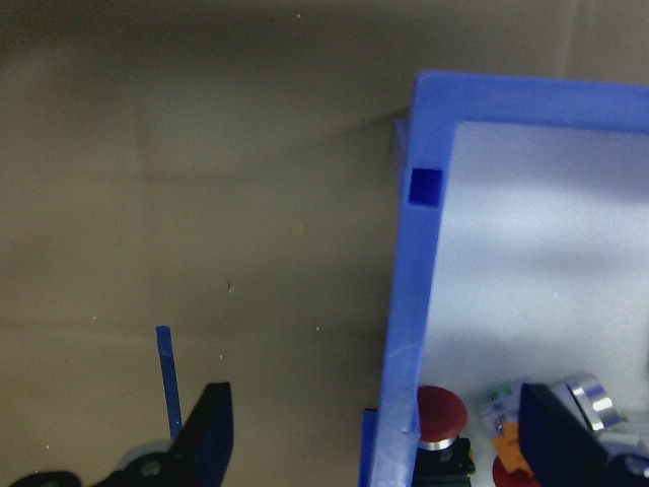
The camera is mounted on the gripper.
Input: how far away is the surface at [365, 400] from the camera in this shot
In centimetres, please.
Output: Around 31.5 centimetres.
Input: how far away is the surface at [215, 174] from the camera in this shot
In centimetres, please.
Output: Around 27.8 centimetres.
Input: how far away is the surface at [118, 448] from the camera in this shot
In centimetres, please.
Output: Around 35.5 centimetres.
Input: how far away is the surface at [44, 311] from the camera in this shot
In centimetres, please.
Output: Around 32.4 centimetres.
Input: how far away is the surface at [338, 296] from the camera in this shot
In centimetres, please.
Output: Around 29.3 centimetres.
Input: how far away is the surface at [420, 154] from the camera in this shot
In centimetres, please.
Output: Around 12.6 centimetres.
